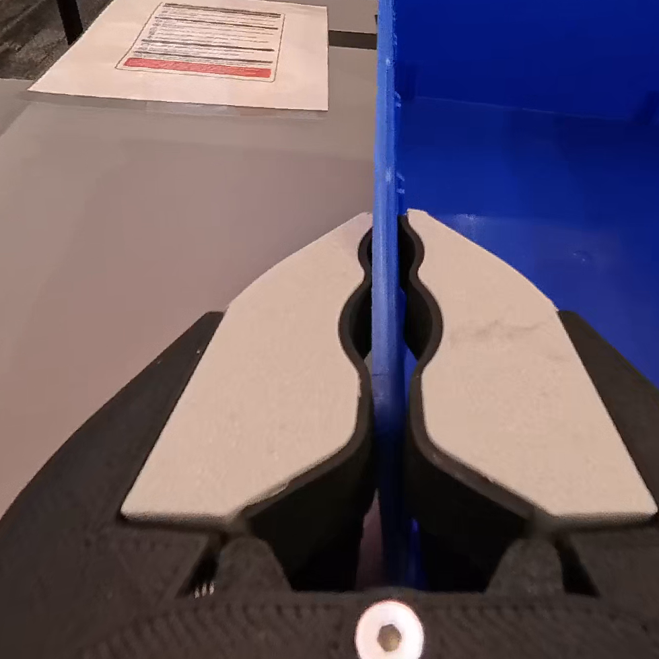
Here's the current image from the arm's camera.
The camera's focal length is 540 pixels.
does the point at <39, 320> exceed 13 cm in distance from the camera yes
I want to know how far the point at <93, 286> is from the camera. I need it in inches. 10.8 in
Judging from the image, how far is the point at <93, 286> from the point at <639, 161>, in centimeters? 30.3 cm
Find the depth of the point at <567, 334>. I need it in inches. 3.4 in
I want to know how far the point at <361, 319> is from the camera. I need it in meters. 0.098 m
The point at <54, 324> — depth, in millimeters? 257 mm
